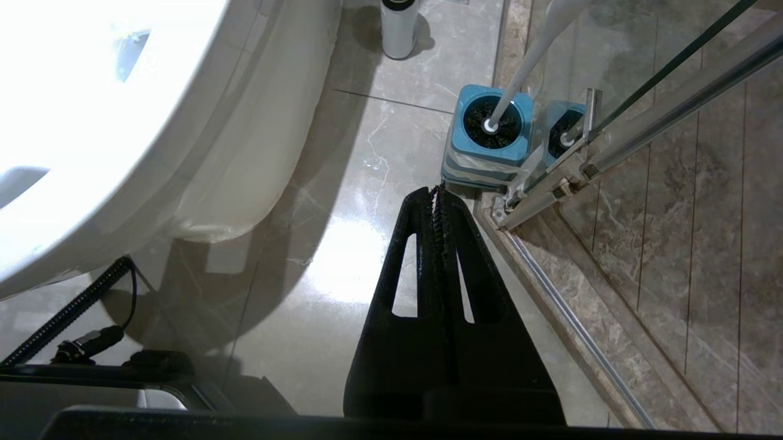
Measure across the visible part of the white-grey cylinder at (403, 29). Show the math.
Real size: about 5.6 cm
Endpoints: (382, 29), (416, 29)
Apparent size = 416 - 382 = 34 px
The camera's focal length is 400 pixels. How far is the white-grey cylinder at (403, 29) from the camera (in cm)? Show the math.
Depth = focal length * real size / apparent size = 400 * 5.6 / 34 = 65.9 cm
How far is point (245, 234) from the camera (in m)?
0.633
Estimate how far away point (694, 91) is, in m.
0.220
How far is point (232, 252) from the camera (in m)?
0.630
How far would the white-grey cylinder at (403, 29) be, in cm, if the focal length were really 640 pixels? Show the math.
Depth = focal length * real size / apparent size = 640 * 5.6 / 34 = 105.4 cm
